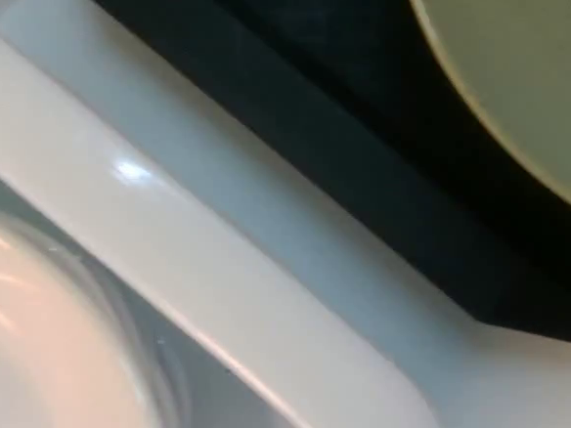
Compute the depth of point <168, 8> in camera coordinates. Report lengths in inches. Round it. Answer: 11 in
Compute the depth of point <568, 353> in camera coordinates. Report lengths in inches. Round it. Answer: 12 in
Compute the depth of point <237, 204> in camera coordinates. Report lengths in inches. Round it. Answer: 12 in
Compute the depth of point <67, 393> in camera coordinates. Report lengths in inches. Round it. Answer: 9 in
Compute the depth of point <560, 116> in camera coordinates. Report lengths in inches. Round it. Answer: 10 in
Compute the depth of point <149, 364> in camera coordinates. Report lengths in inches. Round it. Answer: 9 in
